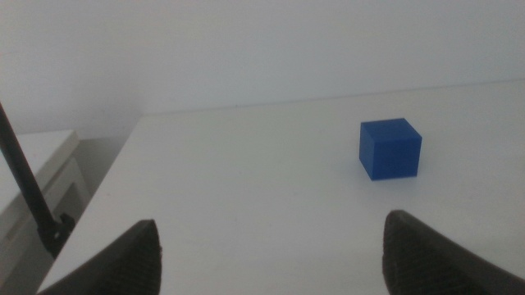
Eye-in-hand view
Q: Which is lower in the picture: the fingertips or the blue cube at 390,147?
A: In the picture, the fingertips appear lower than the blue cube at 390,147.
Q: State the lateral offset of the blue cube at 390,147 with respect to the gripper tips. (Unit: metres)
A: 0.13 m right to line up with the blue cube at 390,147.
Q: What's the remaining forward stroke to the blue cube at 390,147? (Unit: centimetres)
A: About 25 cm.
